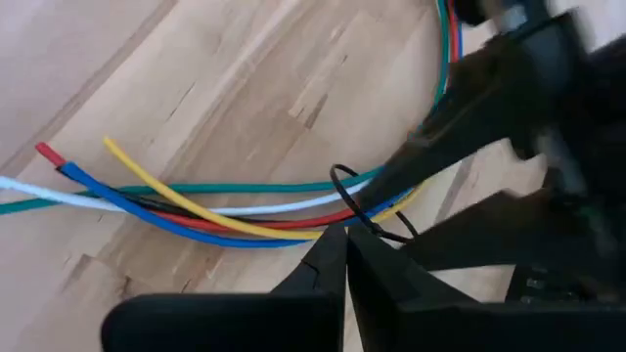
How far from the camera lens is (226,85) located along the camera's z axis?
188 mm

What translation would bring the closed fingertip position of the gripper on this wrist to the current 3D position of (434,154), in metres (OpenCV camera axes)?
(0.036, -0.028, 0.013)

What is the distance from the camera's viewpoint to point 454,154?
0.395ft

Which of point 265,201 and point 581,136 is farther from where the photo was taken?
point 265,201

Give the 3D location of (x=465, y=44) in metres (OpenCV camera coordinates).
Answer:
(0.126, -0.112, 0.263)

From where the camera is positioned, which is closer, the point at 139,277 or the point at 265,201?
the point at 139,277

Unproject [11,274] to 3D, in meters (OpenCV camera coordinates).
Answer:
(-0.136, 0.043, 0.141)

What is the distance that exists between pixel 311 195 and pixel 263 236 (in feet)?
0.138

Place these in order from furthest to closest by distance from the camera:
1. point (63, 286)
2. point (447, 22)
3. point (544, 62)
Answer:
point (447, 22) > point (63, 286) > point (544, 62)

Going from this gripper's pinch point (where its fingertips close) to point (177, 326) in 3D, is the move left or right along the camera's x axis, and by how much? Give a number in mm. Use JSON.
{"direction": "left", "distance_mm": 26}

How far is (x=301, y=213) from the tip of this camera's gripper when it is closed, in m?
0.092

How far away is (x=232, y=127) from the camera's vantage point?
0.612 feet

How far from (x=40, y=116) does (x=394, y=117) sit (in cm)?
20.8

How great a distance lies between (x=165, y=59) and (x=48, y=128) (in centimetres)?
6.7

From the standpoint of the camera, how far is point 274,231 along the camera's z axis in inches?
7.09

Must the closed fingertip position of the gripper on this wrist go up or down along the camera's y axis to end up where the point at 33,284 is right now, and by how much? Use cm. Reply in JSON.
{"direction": "down", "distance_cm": 3.0}

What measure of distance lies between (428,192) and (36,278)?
236 mm

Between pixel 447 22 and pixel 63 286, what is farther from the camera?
pixel 447 22

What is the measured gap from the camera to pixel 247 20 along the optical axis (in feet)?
0.646

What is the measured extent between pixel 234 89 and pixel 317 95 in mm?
54

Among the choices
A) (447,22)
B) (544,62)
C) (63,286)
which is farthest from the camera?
(447,22)

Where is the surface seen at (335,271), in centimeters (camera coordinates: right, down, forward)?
(0.4, 2.0, 6.9)

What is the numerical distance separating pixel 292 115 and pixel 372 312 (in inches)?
5.90

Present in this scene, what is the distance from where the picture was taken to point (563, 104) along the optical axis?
0.111 metres

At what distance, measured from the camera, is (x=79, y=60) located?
0.158m

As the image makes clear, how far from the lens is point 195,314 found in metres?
0.035

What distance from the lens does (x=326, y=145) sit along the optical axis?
210 mm
